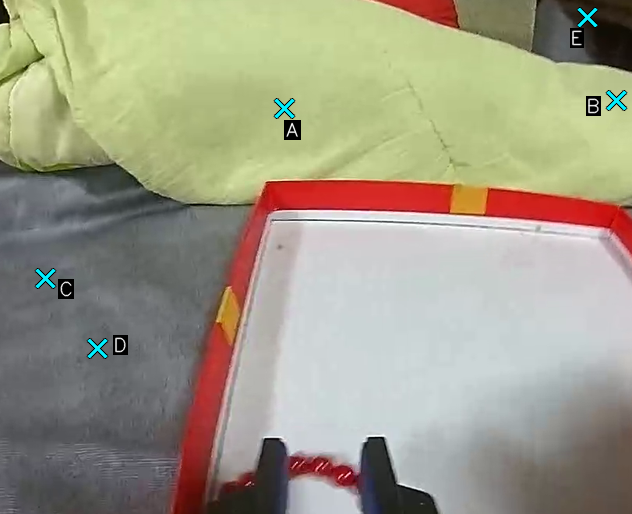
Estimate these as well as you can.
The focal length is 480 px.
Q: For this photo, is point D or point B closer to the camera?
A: point D
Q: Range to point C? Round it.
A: 12 inches
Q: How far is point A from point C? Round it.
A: 8 inches
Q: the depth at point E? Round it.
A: 34 inches
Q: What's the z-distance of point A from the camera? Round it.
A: 13 inches
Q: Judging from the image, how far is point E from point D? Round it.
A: 45 inches
